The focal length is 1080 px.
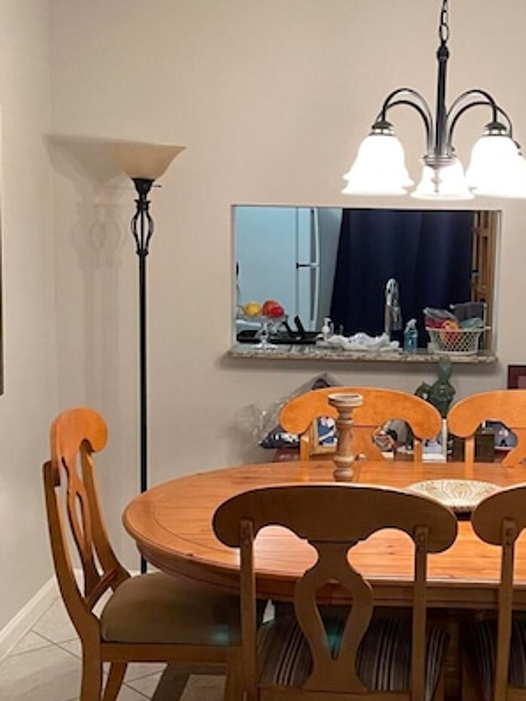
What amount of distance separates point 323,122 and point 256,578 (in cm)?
218

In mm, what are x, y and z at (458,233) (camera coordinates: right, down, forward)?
(782, -466, 4298)

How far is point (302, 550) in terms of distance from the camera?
2.50 m

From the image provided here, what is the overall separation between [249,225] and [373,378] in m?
0.82

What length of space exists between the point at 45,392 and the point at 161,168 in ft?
3.14

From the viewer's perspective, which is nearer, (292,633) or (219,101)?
(292,633)

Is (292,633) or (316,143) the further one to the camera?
(316,143)

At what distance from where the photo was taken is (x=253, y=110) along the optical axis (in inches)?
160

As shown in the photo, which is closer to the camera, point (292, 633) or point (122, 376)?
point (292, 633)

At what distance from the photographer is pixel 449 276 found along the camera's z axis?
4.36 metres

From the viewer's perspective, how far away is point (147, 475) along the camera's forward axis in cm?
427

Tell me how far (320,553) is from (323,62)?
7.81 feet

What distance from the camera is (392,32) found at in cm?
401

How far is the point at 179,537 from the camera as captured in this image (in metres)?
2.60

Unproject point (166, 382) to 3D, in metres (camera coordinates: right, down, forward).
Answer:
(-0.37, 0.12, 4.24)

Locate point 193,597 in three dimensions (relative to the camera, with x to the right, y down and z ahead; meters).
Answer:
(-0.18, 0.65, 2.84)

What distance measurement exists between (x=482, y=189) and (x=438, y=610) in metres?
1.03

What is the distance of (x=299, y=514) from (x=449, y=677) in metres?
0.88

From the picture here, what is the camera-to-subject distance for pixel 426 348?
4274 millimetres

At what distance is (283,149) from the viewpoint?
13.4 ft

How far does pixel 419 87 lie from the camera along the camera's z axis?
158 inches
